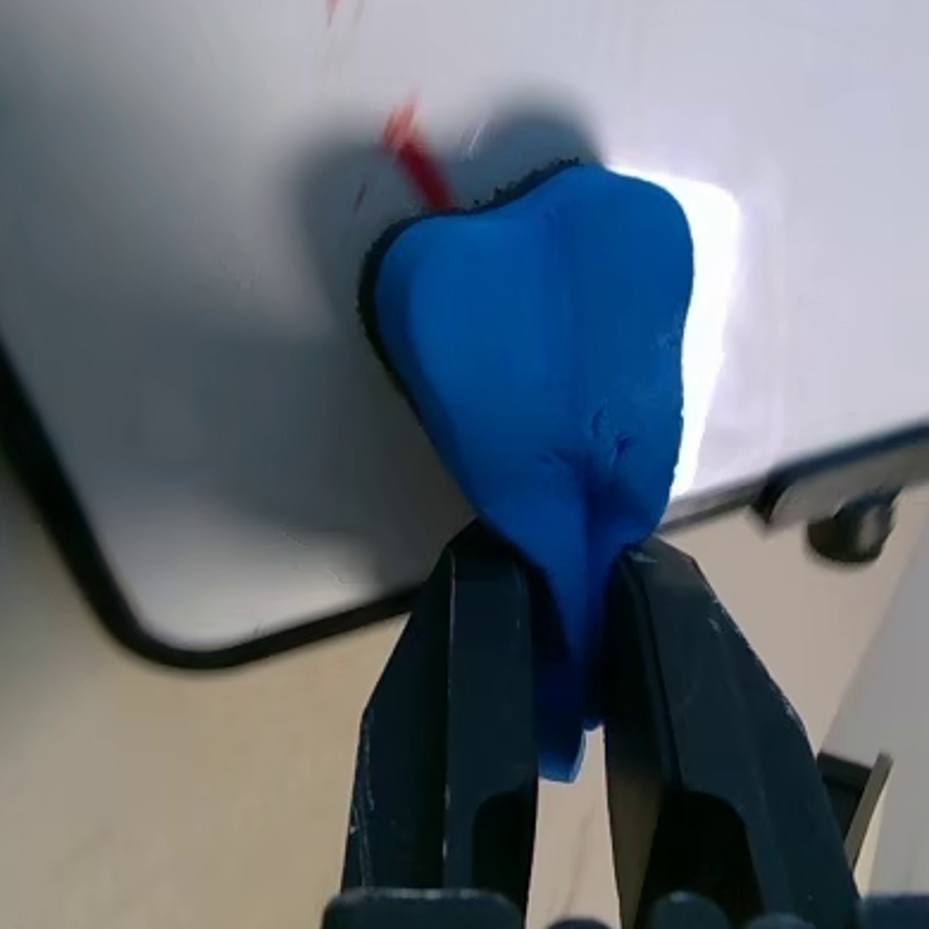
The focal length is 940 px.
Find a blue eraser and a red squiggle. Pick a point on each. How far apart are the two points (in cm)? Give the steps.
Blue eraser: pixel (527, 318), depth ≈ 9.9 cm
Red squiggle: pixel (398, 139), depth ≈ 9.4 cm
Gap across the image ≈ 2.2 cm
Depth gap = 9.9 - 9.4 = 0.5 cm
Total distance = sqrt(gap across the image^2 + depth gap^2) = sqrt(2.2^2 + 0.5^2) = 2.3 cm
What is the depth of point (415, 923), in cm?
6.1
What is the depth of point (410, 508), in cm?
11.6
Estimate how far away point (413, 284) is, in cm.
9.7
